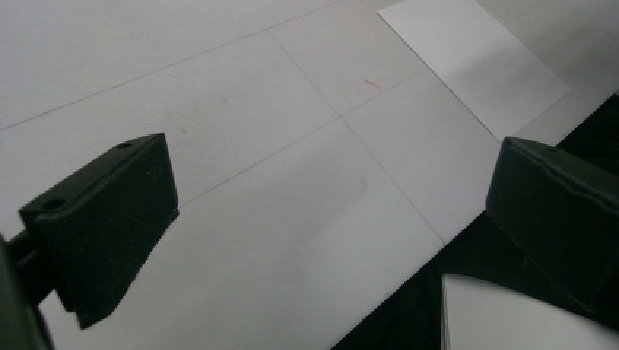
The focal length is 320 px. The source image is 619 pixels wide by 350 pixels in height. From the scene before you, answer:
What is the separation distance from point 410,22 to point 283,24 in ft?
0.365

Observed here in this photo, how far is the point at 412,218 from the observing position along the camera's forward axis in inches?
7.75

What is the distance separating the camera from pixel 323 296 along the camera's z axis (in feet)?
0.552

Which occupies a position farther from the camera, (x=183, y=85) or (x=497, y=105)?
(x=497, y=105)

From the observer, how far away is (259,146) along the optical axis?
19.8 centimetres

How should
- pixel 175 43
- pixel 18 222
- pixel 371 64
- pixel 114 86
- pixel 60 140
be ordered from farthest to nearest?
1. pixel 371 64
2. pixel 175 43
3. pixel 114 86
4. pixel 60 140
5. pixel 18 222

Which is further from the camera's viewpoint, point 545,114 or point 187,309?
point 545,114

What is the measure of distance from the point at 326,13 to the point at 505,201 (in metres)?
0.229

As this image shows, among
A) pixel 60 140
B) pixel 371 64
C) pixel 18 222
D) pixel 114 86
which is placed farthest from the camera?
pixel 371 64

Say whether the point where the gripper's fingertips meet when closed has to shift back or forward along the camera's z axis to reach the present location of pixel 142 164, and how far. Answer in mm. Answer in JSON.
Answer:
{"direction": "back", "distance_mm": 40}

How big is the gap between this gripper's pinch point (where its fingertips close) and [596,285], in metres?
0.071

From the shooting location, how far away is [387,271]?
7.10 inches

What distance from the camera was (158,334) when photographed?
5.82 inches

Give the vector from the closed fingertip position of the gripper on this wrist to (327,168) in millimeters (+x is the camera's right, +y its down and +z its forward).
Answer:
(2, -10, 88)

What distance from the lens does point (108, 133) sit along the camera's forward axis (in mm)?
184

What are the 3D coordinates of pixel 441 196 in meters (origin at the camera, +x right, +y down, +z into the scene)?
(0.088, 0.014, 0.207)

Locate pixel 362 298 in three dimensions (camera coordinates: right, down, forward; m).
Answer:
(0.030, 0.068, 0.172)

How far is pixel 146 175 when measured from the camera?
0.074m

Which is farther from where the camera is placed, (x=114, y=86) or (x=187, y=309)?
(x=114, y=86)

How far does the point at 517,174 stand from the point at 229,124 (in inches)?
6.44

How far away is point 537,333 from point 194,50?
30.5 centimetres

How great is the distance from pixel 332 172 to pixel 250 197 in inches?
2.10

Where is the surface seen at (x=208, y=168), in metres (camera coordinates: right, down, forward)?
(-0.059, -0.004, 0.186)

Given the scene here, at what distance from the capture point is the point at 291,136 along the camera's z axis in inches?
8.09

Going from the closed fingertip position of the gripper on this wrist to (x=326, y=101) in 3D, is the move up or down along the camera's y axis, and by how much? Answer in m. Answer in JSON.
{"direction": "up", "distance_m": 0.058}

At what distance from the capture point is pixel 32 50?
197 millimetres
